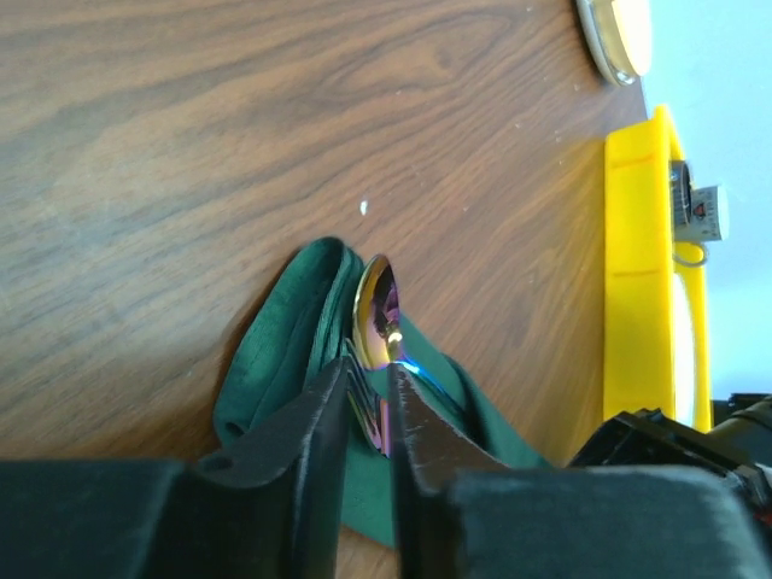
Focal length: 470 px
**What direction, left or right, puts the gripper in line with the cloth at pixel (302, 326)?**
left

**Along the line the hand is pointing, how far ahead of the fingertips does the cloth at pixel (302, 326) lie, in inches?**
1.0 in

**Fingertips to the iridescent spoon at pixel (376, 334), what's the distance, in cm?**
2.8 cm

